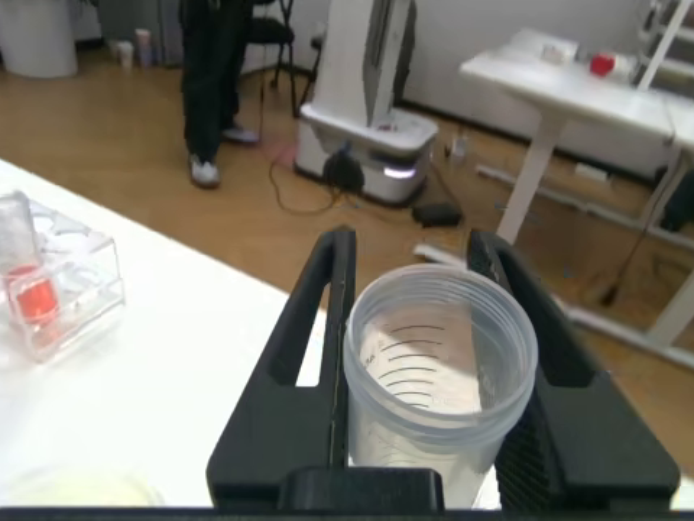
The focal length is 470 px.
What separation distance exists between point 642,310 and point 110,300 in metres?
1.873

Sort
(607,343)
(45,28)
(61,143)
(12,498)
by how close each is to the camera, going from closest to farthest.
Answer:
(12,498) → (607,343) → (61,143) → (45,28)

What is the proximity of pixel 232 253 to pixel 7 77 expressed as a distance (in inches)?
77.22

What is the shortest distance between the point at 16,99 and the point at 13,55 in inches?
13.93

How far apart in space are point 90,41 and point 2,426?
139.51 inches

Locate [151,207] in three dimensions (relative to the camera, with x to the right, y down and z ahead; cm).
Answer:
(-73.4, -19.8, 181.1)

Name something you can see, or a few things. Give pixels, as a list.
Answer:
- upright tube (440, 384)

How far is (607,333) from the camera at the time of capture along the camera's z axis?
156.4cm

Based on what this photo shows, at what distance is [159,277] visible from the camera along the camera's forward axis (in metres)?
0.454

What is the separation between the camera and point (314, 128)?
2.051 meters

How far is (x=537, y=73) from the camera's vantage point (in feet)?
4.726

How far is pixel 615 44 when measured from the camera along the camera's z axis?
100.18 inches

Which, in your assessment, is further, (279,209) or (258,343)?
(279,209)

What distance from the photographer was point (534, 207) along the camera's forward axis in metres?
2.276

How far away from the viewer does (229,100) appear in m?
2.199

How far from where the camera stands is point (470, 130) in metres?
3.069

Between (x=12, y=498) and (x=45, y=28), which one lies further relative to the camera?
(x=45, y=28)

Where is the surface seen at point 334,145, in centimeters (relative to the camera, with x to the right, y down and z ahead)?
(-5.0, -49.7, 204.6)
